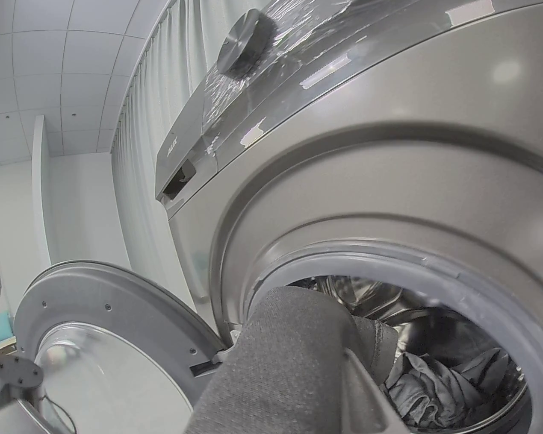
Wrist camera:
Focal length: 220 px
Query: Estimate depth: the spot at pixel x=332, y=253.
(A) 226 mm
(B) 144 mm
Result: (B)
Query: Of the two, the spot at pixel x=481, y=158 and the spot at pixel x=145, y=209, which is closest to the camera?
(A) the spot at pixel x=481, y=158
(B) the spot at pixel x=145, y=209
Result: (A)
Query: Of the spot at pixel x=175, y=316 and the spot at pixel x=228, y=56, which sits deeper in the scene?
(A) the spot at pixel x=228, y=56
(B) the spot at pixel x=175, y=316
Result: (B)
